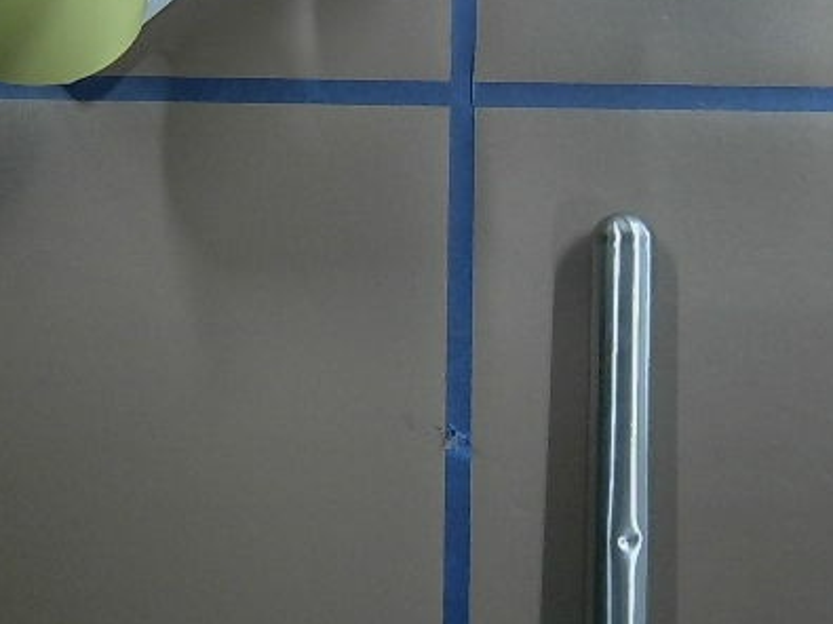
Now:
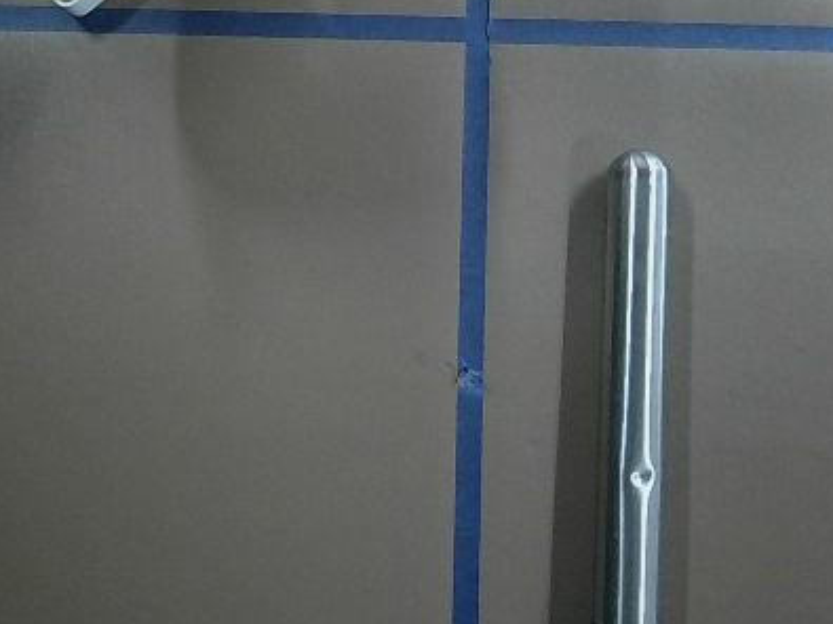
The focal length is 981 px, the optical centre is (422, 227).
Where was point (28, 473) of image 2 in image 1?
[18, 541]
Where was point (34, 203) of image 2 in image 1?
[23, 271]
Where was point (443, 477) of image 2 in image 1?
[432, 540]
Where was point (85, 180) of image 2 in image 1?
[73, 247]
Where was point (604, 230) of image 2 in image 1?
[589, 292]
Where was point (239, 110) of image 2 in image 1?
[226, 176]
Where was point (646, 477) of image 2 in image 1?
[633, 541]
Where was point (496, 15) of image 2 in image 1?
[480, 79]
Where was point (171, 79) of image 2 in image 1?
[158, 146]
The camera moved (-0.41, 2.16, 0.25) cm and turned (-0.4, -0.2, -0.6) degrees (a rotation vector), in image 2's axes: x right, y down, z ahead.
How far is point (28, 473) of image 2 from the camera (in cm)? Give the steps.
In image 1: (18, 541)
Lens distortion: small
Corrected for the turn = (18, 541) rotated by (0.4, 0.2, 0.6) degrees = (20, 529)
Parallax in y = 529 - 473 = 56 px
Pixels from centre = 529 - 227 = 302 px
Depth = (focal length × move down - pixels from centre × move ahead) / parallax = (981 × 2.16 - 302 × 0.25) / 56 = (2118.96 - 75.5) / 56 = 2043.46 / 56 = 36.5 cm
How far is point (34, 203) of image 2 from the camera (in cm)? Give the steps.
In image 1: (23, 271)
Lens distortion: small
Corrected for the turn = (23, 271) rotated by (0.4, 0.2, 0.6) degrees = (27, 260)
Parallax in y = 260 - 203 = 57 px
Pixels from centre = 260 - 227 = 33 px
Depth = (focal length × move down - pixels from centre × move ahead) / parallax = (981 × 2.16 - 33 × 0.25) / 57 = (2118.96 - 8.25) / 57 = 2110.71 / 57 = 37.0 cm
